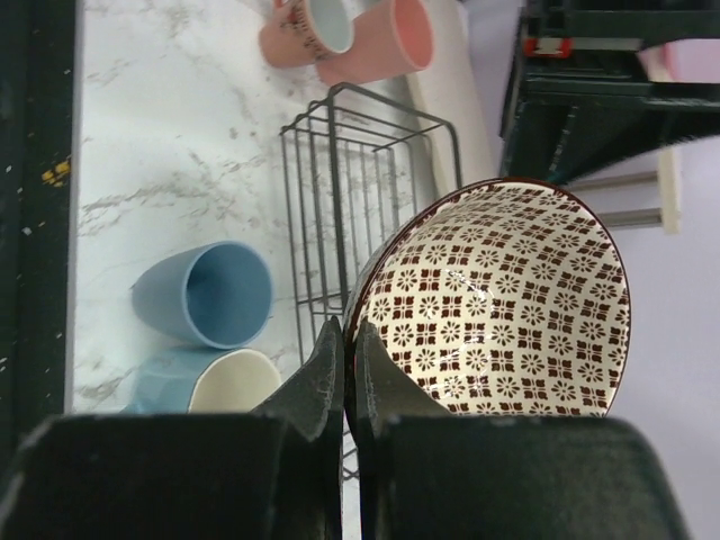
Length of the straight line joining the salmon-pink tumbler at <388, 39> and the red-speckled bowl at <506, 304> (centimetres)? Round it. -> 37cm.
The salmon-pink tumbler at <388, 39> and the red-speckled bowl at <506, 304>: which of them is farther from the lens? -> The salmon-pink tumbler.
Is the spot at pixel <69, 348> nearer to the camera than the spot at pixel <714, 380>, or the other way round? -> The spot at pixel <69, 348>.
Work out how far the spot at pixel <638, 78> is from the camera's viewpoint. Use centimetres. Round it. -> 18cm.
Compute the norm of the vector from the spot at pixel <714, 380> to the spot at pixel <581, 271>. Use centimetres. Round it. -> 65cm.
